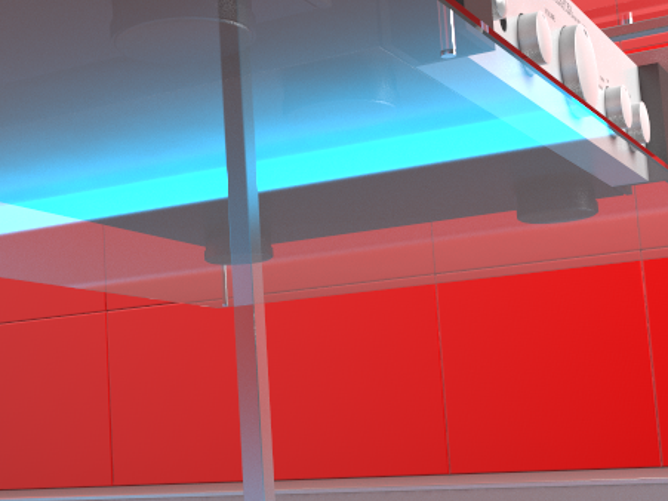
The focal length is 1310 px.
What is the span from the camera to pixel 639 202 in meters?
0.89

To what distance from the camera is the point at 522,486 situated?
2361 millimetres

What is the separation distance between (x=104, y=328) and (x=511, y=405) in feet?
3.98

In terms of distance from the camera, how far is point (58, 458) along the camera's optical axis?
12.3 feet

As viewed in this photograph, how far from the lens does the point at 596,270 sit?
3.16m

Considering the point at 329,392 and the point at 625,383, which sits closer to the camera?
the point at 625,383

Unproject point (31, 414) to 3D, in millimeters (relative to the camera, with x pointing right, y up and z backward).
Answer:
(-893, -486, -3818)

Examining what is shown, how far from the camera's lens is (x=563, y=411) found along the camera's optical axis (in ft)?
10.4

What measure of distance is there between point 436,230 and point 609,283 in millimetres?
2271

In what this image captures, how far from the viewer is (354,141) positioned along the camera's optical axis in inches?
26.0

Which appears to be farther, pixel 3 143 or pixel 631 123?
pixel 631 123

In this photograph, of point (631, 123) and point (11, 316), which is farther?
point (11, 316)

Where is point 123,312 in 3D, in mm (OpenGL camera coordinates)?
(-601, -176, -3719)

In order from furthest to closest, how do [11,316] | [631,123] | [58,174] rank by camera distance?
[11,316] → [631,123] → [58,174]

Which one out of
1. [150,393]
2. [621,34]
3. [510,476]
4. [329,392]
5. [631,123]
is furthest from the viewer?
[150,393]

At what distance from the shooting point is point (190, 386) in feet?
11.8

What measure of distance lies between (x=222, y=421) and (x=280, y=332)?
0.97 ft

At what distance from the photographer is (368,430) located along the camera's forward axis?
11.0 feet

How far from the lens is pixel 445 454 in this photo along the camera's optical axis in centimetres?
327

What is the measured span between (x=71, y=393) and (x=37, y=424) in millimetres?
154

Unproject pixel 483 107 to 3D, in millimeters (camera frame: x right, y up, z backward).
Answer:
(67, 65, -611)

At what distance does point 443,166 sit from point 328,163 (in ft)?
0.23

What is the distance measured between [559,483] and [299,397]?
1.21 m
